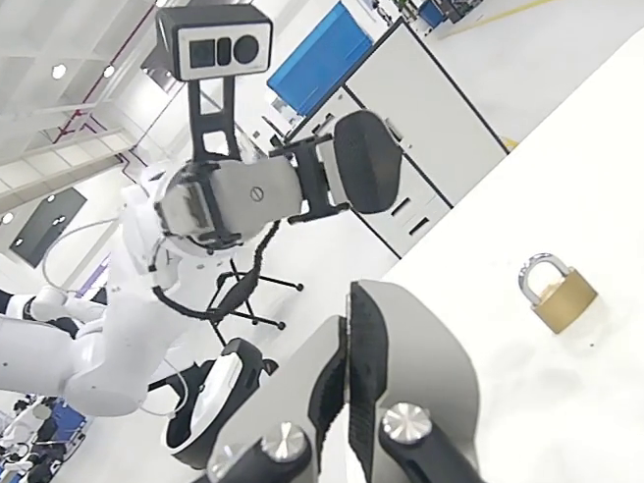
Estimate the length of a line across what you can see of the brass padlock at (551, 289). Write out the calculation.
Real size: about 4.2 cm
Edges: (533, 308), (573, 269)
Apparent size = sqrt((573 - 533)^2 + (308 - 269)^2) = 56 px
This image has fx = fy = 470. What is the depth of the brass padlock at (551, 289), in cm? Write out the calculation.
Depth = focal length * real size / apparent size = 470 * 4.2 / 56 = 35.2 cm
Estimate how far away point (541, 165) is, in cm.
55.4
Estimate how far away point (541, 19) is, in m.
3.53
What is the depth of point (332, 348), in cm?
11.1
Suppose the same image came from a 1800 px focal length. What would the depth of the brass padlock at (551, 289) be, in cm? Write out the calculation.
Depth = focal length * real size / apparent size = 1800 * 4.2 / 56 = 135.0 cm
